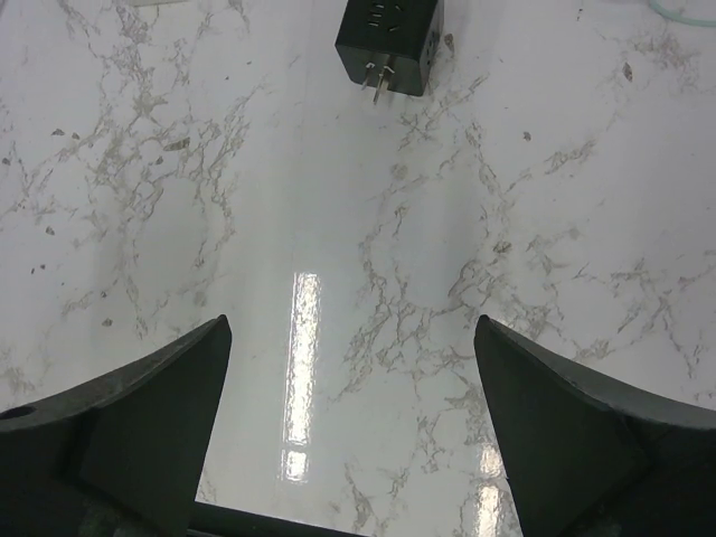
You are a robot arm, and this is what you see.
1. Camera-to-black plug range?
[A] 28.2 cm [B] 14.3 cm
A
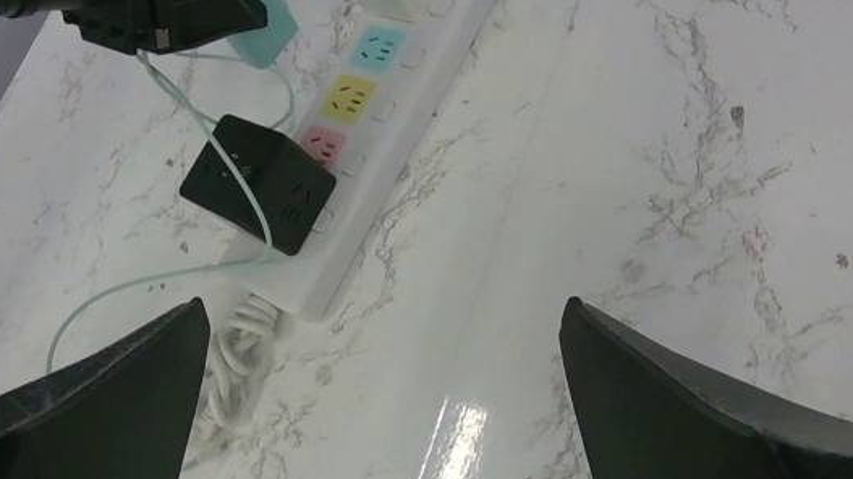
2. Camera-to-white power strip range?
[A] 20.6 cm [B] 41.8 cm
B
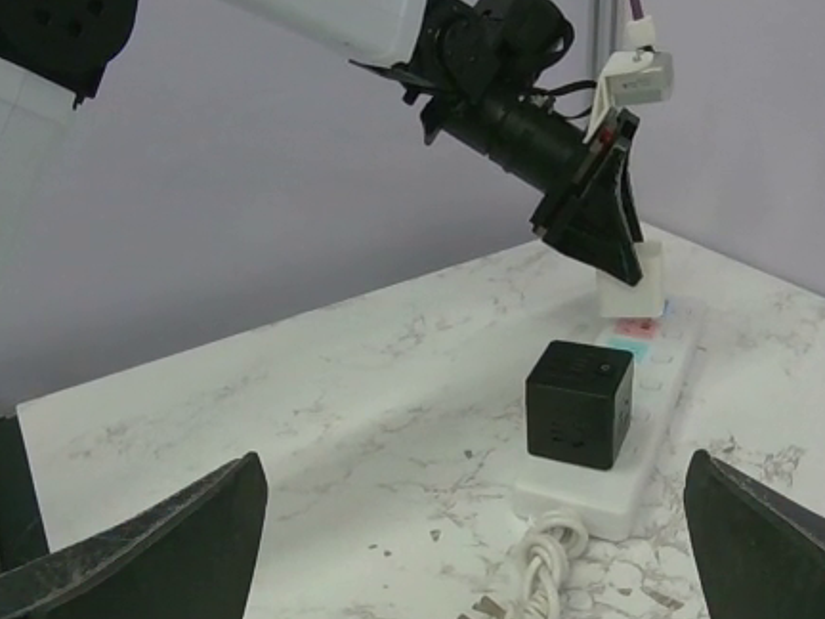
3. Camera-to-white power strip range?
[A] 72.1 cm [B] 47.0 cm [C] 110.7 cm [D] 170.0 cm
B
